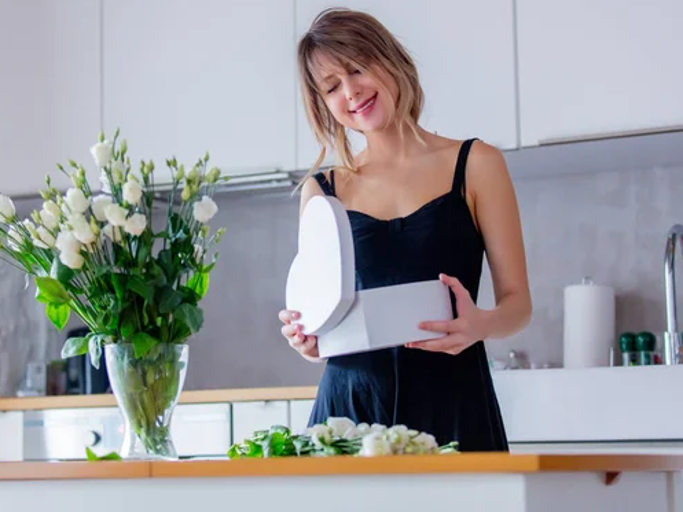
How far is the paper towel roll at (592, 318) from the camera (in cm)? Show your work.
Edges: (588, 279), (588, 368)
Actual size ≈ 23.2 cm
Apparent size = 368 - 279 = 89 px
Focal length ≈ 1980 px
Depth = focal length * actual size / apparent size = 1980 * 23.2 / 89 = 516.1 cm
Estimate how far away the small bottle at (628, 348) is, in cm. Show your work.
Edges: (626, 331), (628, 366)
Actual size ≈ 8.9 cm
Apparent size = sqrt((628 - 626)^2 + (366 - 331)^2) = 35 px
Depth = focal length * actual size / apparent size = 1980 * 8.9 / 35 = 503.5 cm
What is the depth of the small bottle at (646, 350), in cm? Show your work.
Edges: (645, 331), (645, 365)
Actual size ≈ 8.8 cm
Apparent size = 365 - 331 = 34 px
Depth = focal length * actual size / apparent size = 1980 * 8.8 / 34 = 512.5 cm
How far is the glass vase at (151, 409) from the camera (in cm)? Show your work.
Edges: (160, 345), (159, 459)
Actual size ≈ 18.8 cm
Apparent size = sqrt((160 - 159)^2 + (459 - 345)^2) = 114 px
Depth = focal length * actual size / apparent size = 1980 * 18.8 / 114 = 326.5 cm
